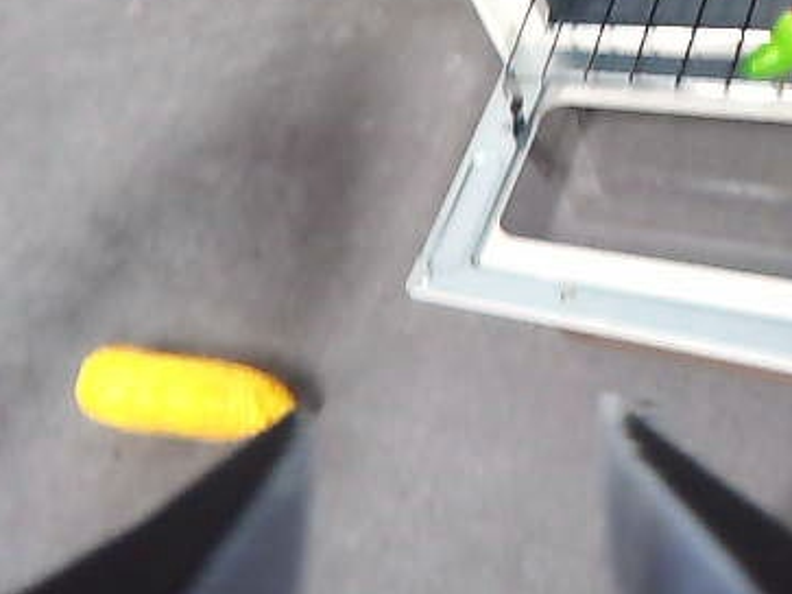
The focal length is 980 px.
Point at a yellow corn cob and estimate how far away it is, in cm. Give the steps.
Pixel: (138, 389)
Edge pixels: (178, 436), (190, 356)
Size in the image = √((190 - 178)² + (436 - 356)²) = 81 px
True size ≈ 4.2 cm
Distance from the camera = focal length × true size / size in the image = 980 × 4.2 / 81 = 50.8 cm
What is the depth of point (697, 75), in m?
0.506
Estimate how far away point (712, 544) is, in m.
0.093
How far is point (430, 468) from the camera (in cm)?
48.8
